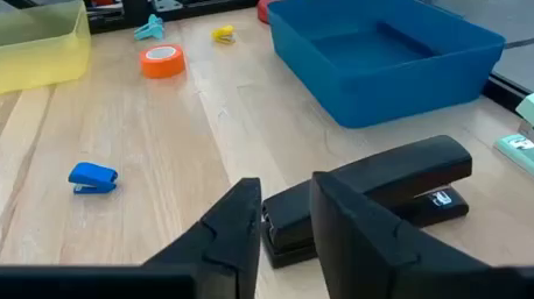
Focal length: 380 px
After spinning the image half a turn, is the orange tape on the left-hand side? no
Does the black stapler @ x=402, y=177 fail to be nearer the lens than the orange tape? no
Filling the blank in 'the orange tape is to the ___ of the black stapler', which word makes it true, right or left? left
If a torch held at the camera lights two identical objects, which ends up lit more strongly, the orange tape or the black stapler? the black stapler
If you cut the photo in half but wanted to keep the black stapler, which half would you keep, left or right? right
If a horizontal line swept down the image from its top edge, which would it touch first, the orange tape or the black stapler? the orange tape
